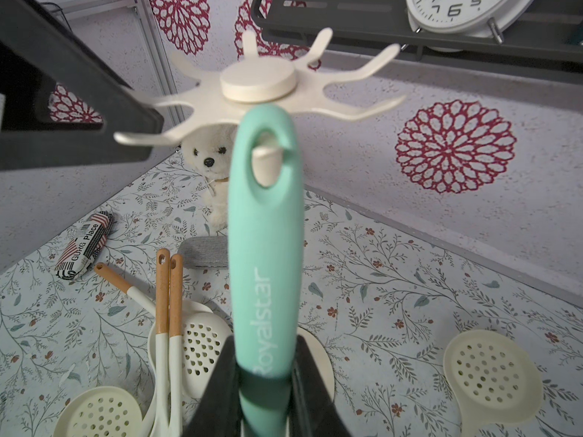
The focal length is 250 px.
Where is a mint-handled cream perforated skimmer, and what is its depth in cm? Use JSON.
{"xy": [492, 374], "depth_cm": 36.2}
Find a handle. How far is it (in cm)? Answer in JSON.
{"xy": [176, 259], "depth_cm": 43.0}
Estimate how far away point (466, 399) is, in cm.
34.6
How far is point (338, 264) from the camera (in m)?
0.499
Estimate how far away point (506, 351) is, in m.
0.378
